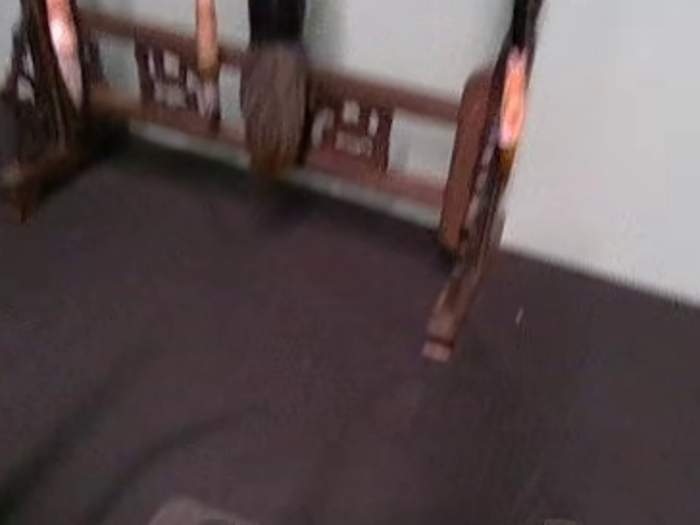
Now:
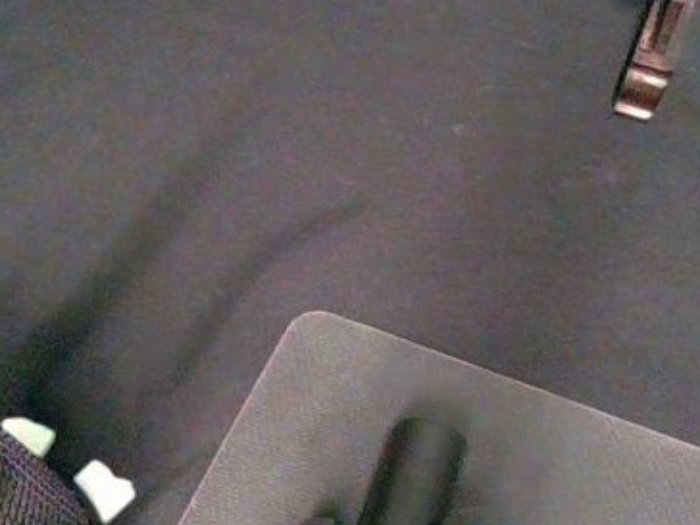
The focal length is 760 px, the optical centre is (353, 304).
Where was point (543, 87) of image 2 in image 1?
[371, 332]
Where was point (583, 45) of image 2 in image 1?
[404, 301]
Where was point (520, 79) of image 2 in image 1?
[355, 326]
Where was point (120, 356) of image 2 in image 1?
out of view
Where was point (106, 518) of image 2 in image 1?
out of view
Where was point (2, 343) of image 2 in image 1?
out of view
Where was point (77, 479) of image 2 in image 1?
out of view
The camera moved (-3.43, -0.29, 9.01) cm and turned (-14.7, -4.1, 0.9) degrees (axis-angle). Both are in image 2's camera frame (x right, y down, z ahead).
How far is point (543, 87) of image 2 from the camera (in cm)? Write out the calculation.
In image 1: (371, 332)
Lens distortion: small
Without the rotation = (371, 332) rotated by (14.7, 4.1, -0.9) degrees = (426, 133)
Parallax in x = 426 - 543 = -117 px
Pixels from centre = 426 - 353 = 73 px
Depth = (focal length * move right - pixels from centre * move ahead) / parallax = (760 * (-3.43) - 73 * 9.01) / (-117) = (-2606.8 - 657.73) / (-117) = -3264.53 / (-117) = 27.9 cm
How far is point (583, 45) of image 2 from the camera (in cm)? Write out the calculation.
In image 1: (404, 301)
Lens distortion: small
Without the rotation = (404, 301) rotated by (14.7, 4.1, -0.9) degrees = (460, 99)
Parallax in x = 460 - 583 = -123 px
Pixels from centre = 460 - 353 = 107 px
Depth = (focal length * move right - pixels from centre * move ahead) / parallax = (760 * (-3.43) - 107 * 9.01) / (-123) = (-2606.8 - 964.07) / (-123) = -3570.87 / (-123) = 29.0 cm
